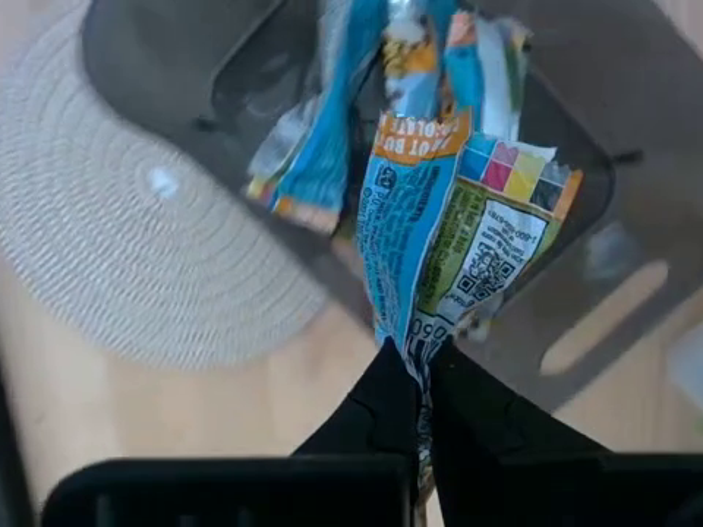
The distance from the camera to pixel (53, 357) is 10.7in.
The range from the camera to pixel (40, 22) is 9.2in.
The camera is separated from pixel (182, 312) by 10.0in.
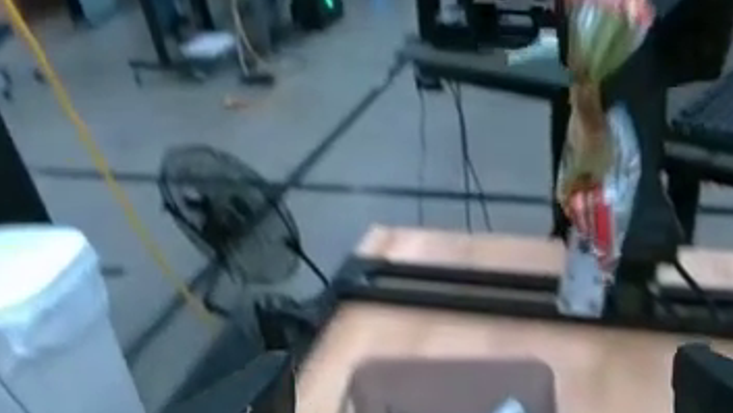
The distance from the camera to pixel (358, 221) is 111.3in.
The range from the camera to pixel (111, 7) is 227.9in.
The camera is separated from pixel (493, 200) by 109.0in.
